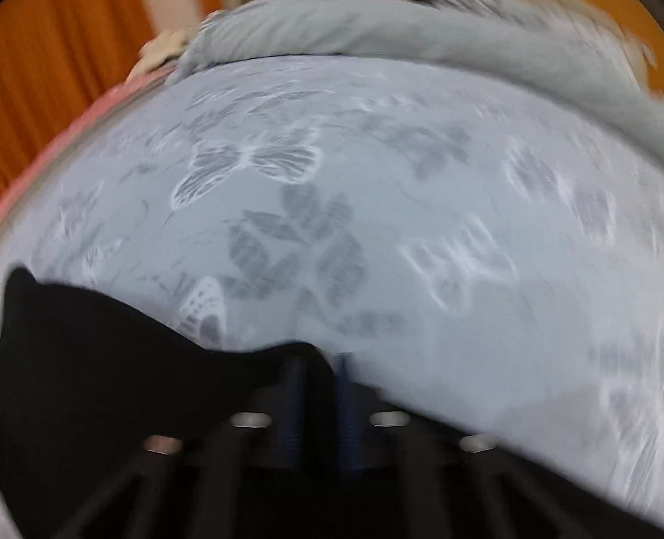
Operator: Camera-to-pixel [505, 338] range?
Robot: about 5 inches
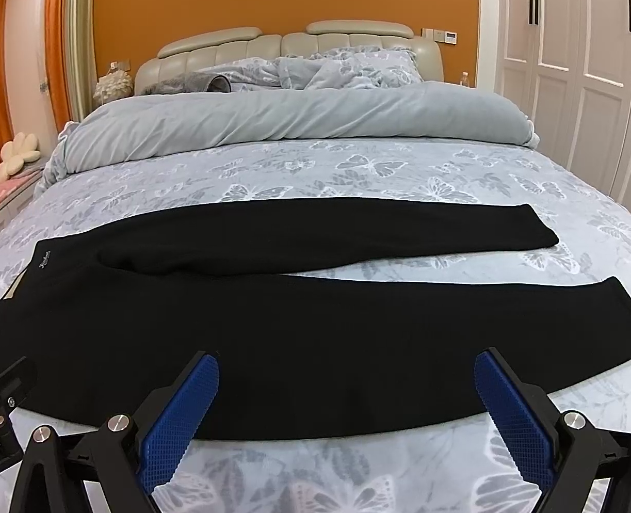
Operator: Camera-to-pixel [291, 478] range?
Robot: about 7 inches
